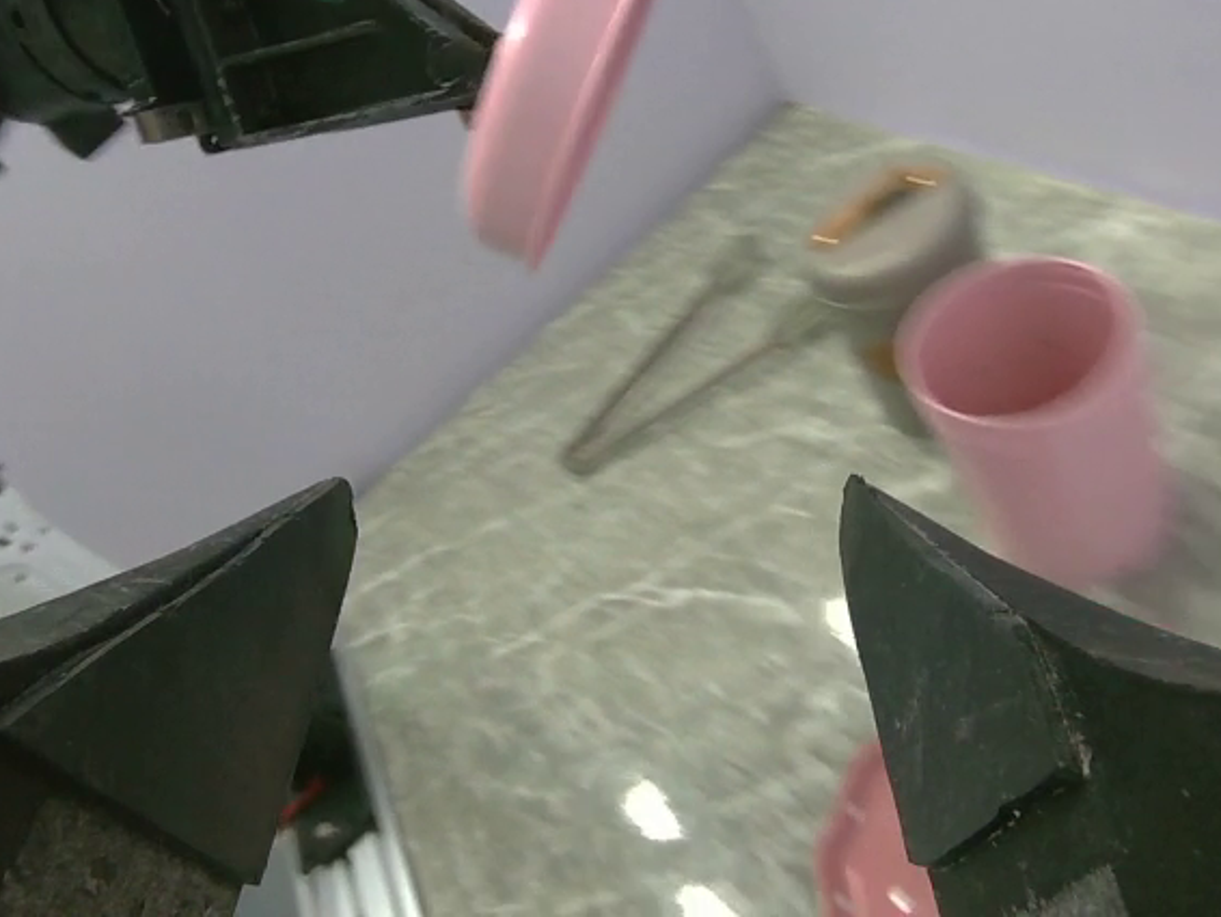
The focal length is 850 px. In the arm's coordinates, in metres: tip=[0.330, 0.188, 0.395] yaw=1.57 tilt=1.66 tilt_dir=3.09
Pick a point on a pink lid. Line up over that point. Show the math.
Pink lid: at (559, 59)
Where the gripper would land: below the image
Error right in the image ≈ 0.014 m
Error up in the image ≈ 0.083 m
Image right, in the arm's axes = (cos(yaw), sin(yaw)) = (cos(1.57), sin(1.57)) = (0.001, 1.000)
Image up, in the arm's axes = (-sin(yaw), cos(yaw)) = (-1.000, 0.001)
Move = error right × image right + error up × image up = 0.014 × (0.001, 1.000) + 0.083 × (-1.000, 0.001) = (-0.083, 0.014) m
New position = tip + move = (0.330, 0.188) + (-0.083, 0.014) = (0.247, 0.202) m
Distance to move = √((-0.083)² + 0.014²) = 0.084 m
Already lined up (within 0.02 m)? 0.084 ≥ 0.02, so no
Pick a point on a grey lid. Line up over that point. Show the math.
Grey lid: at (920, 236)
Where the gripper would land: below the image
Error right in the image ≈ 0.071 m
Error up in the image ≈ 0.311 m
Image right, in the arm's axes = (cos(yaw), sin(yaw)) = (cos(1.57), sin(1.57)) = (0.001, 1.000)
Image up, in the arm's axes = (-sin(yaw), cos(yaw)) = (-1.000, 0.001)
Move = error right × image right + error up × image up = 0.071 × (0.001, 1.000) + 0.311 × (-1.000, 0.001) = (-0.311, 0.071) m
New position = tip + move = (0.330, 0.188) + (-0.311, 0.071) = (0.019, 0.259) m
Distance to move = √((-0.311)² + 0.071²) = 0.319 m
Already lined up (within 0.02 m)? 0.319 ≥ 0.02, so no
